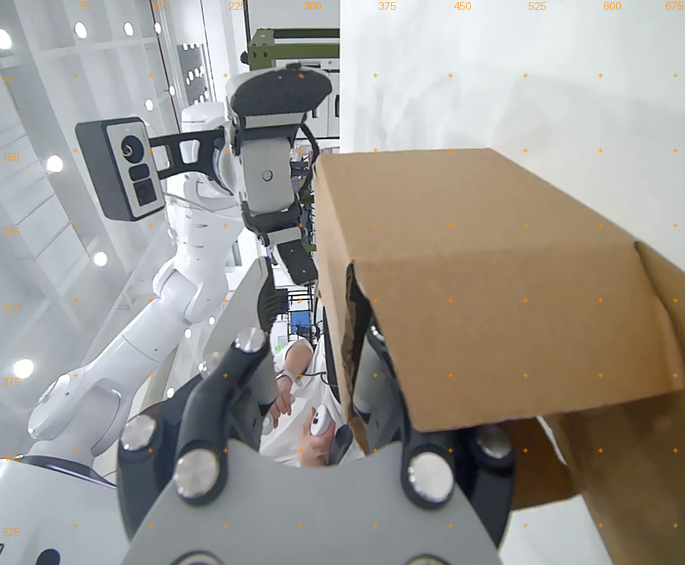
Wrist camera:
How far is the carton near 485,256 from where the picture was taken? 0.077 meters
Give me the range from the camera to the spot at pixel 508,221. 0.088 meters
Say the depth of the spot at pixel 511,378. 0.064 meters
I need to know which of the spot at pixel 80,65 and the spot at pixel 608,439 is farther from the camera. the spot at pixel 80,65
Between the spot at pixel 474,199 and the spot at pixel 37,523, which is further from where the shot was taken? the spot at pixel 37,523
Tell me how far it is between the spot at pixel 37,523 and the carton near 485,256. 0.531 meters
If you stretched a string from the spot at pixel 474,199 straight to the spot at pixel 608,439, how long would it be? 0.083 meters
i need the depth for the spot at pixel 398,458 0.065 meters
